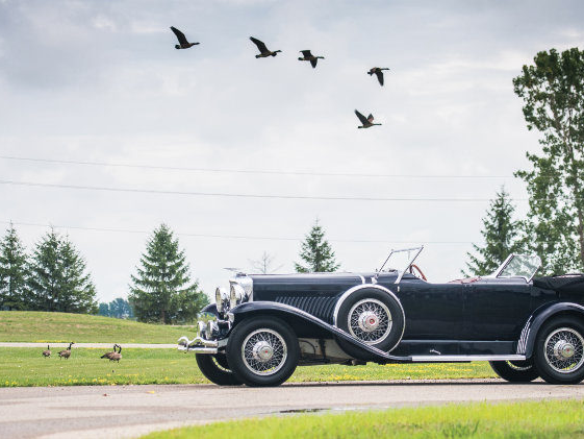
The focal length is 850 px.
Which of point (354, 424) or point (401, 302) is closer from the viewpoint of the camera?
point (354, 424)

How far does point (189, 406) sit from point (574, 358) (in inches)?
254

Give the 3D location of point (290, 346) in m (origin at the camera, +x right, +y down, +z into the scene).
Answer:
(-0.01, 1.68, 11.26)

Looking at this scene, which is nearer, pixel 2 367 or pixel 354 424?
pixel 354 424

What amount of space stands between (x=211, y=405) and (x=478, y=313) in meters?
5.15

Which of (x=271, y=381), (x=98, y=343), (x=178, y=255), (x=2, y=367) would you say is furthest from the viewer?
(x=178, y=255)

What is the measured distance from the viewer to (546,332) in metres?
12.5

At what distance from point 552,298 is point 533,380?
5.46 ft

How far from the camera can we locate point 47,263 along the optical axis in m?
73.0

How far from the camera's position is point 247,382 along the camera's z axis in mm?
11111

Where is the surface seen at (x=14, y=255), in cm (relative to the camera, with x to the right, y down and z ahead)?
(-2423, 318, 7355)

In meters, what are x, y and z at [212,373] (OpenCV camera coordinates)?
(-1.14, 2.23, 12.29)

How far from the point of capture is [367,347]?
11.5 meters

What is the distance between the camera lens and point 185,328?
168 ft

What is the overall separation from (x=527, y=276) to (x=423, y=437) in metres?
6.97

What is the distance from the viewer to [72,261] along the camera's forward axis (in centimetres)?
7336

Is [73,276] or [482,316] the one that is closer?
[482,316]

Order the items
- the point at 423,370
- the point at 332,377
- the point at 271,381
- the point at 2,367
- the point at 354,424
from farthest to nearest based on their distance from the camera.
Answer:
the point at 2,367 > the point at 423,370 > the point at 332,377 > the point at 271,381 > the point at 354,424

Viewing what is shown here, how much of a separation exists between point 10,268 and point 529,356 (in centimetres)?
6624

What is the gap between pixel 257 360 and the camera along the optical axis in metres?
11.2

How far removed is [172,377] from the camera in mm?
14304

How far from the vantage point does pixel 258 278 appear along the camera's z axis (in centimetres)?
1192

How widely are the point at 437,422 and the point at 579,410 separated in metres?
1.94
